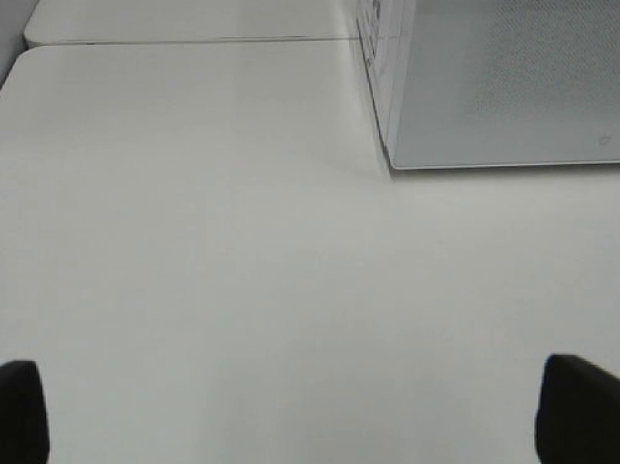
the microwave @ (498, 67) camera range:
43.6 cm
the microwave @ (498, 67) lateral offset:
15.0 cm to the right
